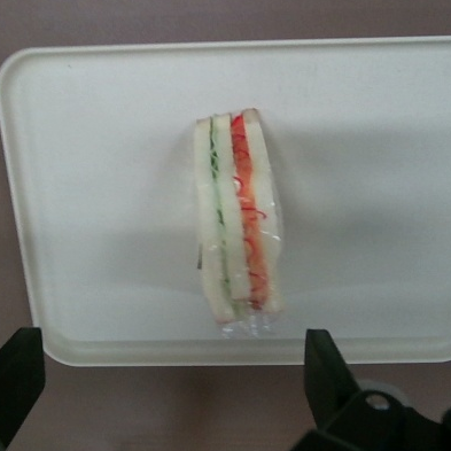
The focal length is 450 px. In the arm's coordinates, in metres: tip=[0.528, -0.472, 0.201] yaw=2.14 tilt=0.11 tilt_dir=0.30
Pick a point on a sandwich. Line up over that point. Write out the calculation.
Sandwich: pixel (235, 216)
Spot straight below the gripper: (196, 217)
Gap right in the picture ≈ 0.026 m
Gap up in the picture ≈ 0.001 m
Picture right, in the arm's axes = (cos(yaw), sin(yaw)) = (cos(2.14), sin(2.14)) = (-0.539, 0.842)
Picture up, in the arm's axes = (-sin(yaw), cos(yaw)) = (-0.842, -0.539)
Move = gap right × picture right + gap up × picture up = 0.026 × (-0.539, 0.842) + 0.001 × (-0.842, -0.539) = (-0.015, 0.021) m
New position = tip + move = (0.528, -0.472) + (-0.015, 0.021) = (0.513, -0.451) m
Distance to move = √((-0.015)² + 0.021²) = 0.026 m
Lined up before the move (within 0.02 m)? 0.026 ≥ 0.02, so no
